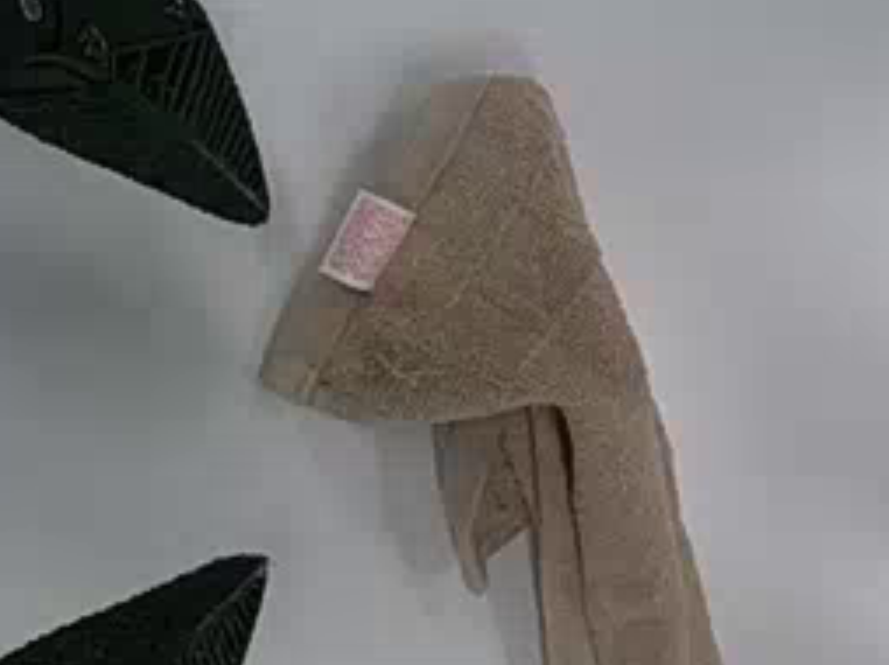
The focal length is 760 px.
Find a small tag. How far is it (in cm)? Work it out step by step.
Position in the image: (379, 222)
Endpoints: (346, 285), (388, 201)
Apparent size = √((388 - 346)² + (285 - 201)²) = 94 px
True size ≈ 2.8 cm
Depth = focal length × true size / apparent size = 760 × 2.8 / 94 = 22.6 cm
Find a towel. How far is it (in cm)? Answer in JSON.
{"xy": [481, 348], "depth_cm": 24.7}
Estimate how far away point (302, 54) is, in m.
0.21
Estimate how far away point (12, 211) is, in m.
0.18
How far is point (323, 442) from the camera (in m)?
0.24
